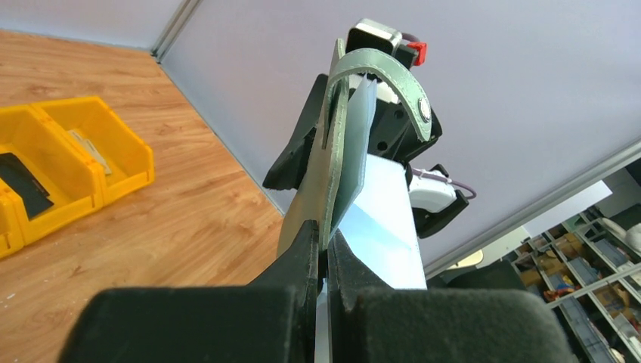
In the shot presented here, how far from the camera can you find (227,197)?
2.665 feet

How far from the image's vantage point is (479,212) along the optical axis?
84.5 centimetres

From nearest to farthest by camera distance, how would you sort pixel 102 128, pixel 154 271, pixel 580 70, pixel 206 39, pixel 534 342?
pixel 534 342, pixel 154 271, pixel 102 128, pixel 580 70, pixel 206 39

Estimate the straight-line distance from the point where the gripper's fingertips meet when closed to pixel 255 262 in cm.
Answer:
63.7

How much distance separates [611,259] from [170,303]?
20.536 feet

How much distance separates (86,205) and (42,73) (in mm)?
337

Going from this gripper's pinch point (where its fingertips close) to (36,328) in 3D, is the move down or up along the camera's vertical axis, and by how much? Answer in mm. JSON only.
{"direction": "down", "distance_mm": 159}

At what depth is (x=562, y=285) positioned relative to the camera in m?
5.004

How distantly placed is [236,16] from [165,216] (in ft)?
1.982

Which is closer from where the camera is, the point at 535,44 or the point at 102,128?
the point at 102,128

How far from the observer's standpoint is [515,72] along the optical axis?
0.739 meters

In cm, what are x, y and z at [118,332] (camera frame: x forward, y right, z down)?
(3.1, -2.0, 1.4)

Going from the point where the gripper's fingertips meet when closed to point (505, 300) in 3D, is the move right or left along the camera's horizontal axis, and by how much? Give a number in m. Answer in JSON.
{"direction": "right", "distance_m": 0.019}

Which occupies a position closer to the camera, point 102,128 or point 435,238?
point 102,128

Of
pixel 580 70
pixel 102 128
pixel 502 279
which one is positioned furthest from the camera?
pixel 502 279

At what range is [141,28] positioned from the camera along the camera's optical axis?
891mm

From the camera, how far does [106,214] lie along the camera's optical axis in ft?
1.816

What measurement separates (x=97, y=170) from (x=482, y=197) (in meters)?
0.828

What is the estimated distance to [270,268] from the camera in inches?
3.52

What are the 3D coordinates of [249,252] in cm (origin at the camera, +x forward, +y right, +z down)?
(74.9, -17.7, 15.6)

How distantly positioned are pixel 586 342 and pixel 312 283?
5.314m

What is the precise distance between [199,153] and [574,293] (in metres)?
5.549

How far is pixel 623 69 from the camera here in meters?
0.678

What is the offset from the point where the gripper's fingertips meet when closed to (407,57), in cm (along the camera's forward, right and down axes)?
(12.3, 6.8, -12.5)

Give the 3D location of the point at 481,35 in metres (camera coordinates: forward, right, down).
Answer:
(0.742, 0.355, -0.341)

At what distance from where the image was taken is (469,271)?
110.65 inches

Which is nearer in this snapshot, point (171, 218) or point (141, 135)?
point (171, 218)
